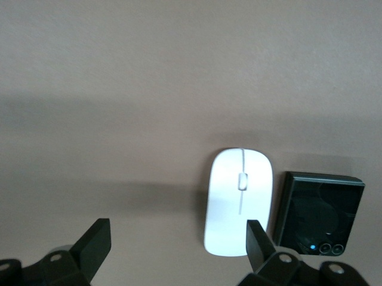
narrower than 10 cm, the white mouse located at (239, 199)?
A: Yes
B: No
A

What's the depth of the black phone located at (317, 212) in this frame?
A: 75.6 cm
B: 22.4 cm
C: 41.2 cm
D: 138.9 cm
B

